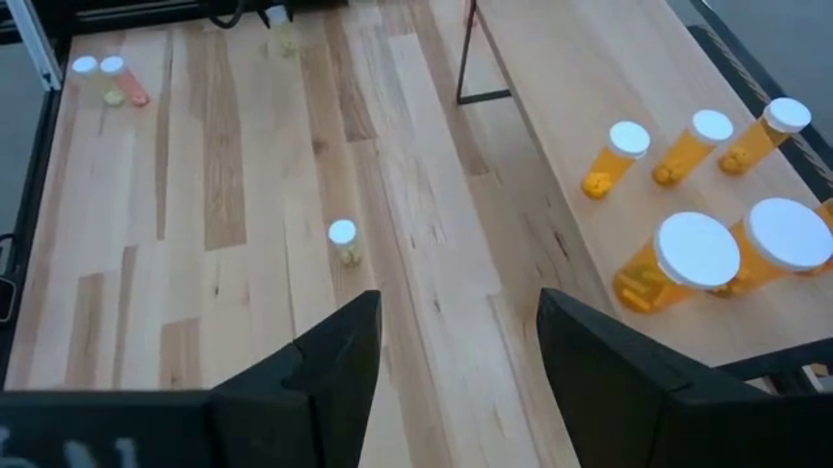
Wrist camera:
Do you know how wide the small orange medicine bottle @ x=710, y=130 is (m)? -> 0.023 meters
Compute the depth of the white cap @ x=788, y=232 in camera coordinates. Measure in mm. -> 241 millimeters
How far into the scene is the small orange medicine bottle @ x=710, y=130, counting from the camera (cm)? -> 28.1 centimeters
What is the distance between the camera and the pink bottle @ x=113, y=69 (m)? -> 0.503 meters
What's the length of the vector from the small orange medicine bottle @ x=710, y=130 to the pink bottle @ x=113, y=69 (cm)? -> 62.2 centimeters
